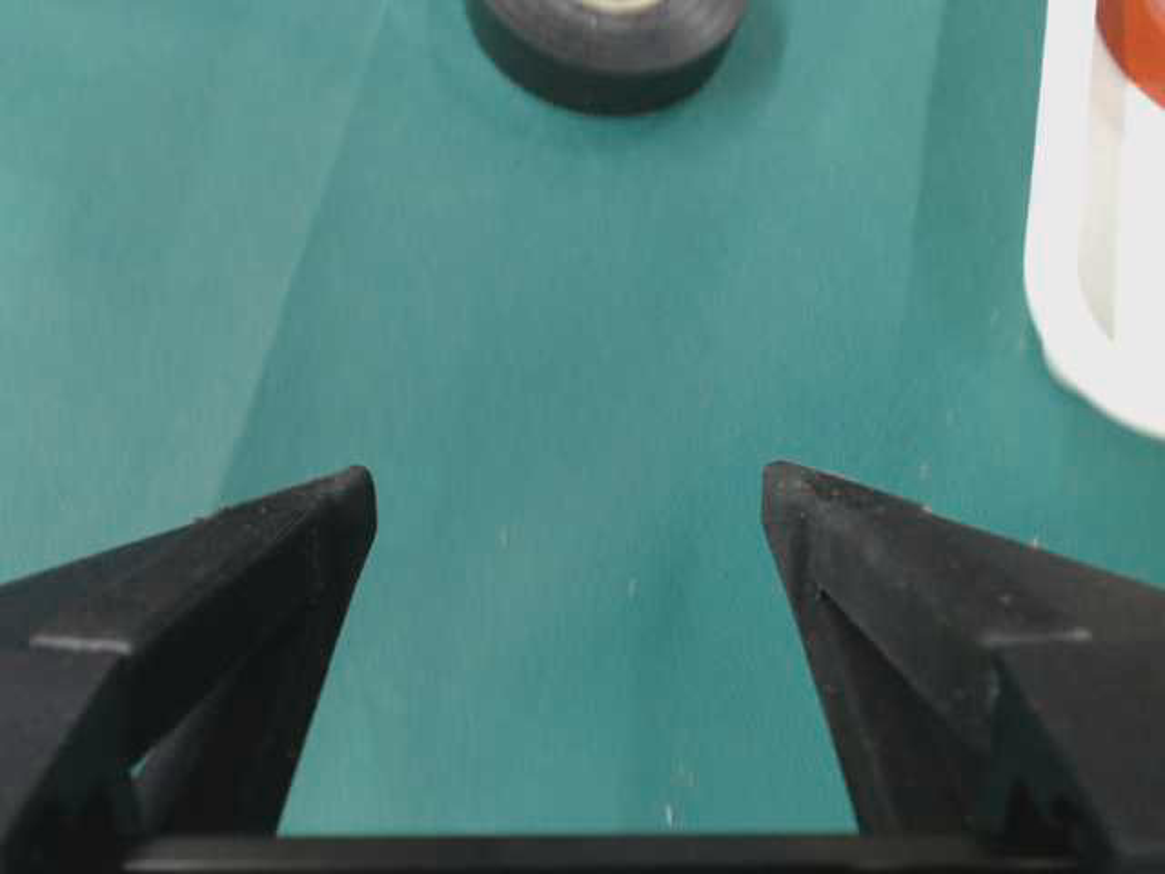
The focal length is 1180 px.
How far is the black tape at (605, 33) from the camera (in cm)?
28.6
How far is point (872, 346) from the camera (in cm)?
28.0
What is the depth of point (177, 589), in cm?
9.7
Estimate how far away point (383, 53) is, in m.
0.286
